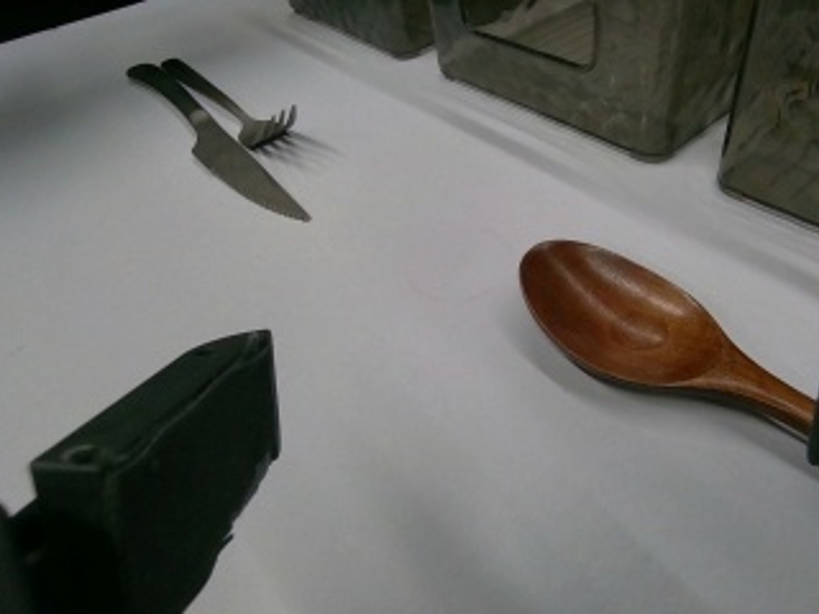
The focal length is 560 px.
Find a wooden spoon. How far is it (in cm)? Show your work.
Position in the image: (641, 331)
Endpoints: (646, 389), (690, 294)
Apparent size = √((690 − 646)² + (389 − 294)²) = 105 px
Real size ≈ 3.1 cm
Distance from the camera = focal length × real size ÷ apparent size = 560 × 3.1 ÷ 105 = 16.5 cm
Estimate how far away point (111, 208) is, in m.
0.259
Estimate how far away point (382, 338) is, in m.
0.183
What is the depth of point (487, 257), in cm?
20.4
